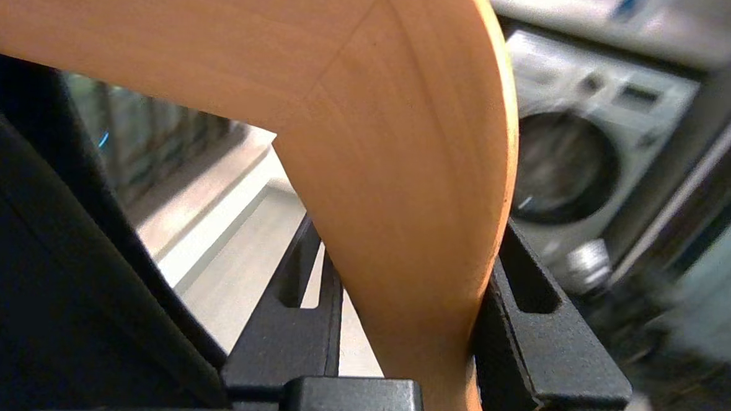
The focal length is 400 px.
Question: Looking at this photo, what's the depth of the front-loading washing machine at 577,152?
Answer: I'd say 1194 millimetres.

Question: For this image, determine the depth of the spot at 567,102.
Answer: Depth: 1117 millimetres.

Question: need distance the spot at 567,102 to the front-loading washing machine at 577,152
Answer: It comes to 166 millimetres.

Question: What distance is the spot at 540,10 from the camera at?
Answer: Around 1137 millimetres.

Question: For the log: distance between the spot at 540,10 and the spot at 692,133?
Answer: Approximately 573 millimetres.

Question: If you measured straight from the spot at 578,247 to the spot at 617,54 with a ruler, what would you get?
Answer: Around 600 millimetres.

